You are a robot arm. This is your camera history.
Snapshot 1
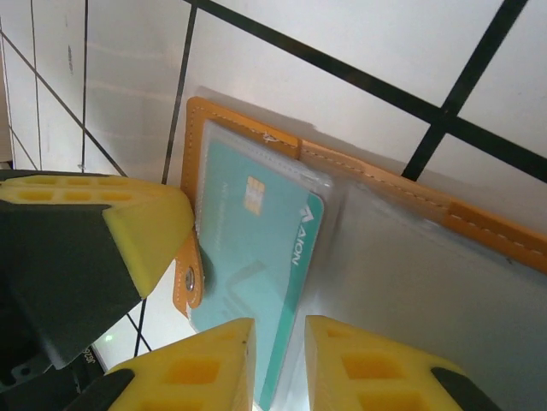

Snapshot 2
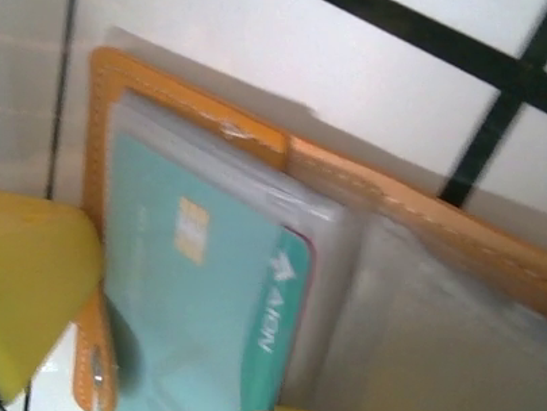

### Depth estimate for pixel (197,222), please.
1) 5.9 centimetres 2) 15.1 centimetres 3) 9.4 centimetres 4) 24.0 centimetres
3

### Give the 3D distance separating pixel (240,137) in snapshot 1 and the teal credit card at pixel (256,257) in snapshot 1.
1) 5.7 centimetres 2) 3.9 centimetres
2

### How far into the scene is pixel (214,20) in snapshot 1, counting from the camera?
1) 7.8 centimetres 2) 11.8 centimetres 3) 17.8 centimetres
2

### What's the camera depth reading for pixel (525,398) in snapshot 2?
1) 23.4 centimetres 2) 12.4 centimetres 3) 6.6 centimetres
3

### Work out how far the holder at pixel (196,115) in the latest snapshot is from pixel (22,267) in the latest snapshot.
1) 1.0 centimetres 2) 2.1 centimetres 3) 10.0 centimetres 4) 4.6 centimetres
4

